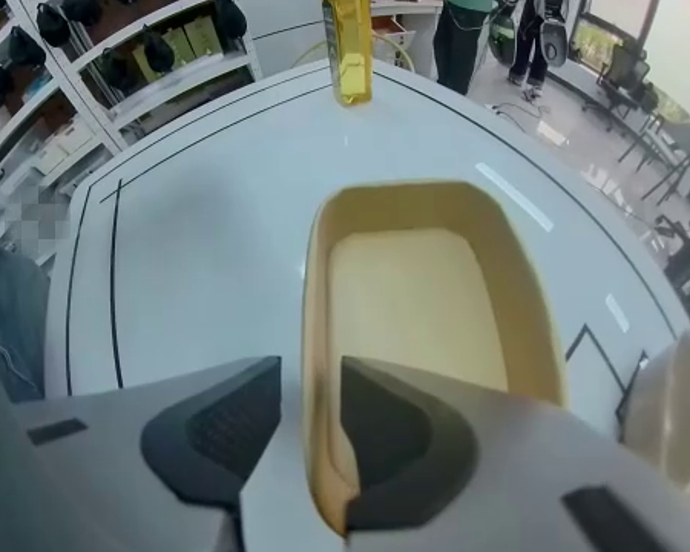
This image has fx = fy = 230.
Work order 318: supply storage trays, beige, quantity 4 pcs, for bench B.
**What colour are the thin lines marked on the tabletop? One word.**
Black

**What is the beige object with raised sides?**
It is an empty, open tray.

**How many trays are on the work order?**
The work order lists 4 pcs.

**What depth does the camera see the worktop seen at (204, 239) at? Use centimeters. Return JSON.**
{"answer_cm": 17.3}

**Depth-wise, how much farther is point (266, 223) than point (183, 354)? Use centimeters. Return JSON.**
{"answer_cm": 4.4}

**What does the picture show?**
A two-fingered gripper is held over a white table with an empty beige tray and a yellow bottle-like item on it, with shelves and people in the background.

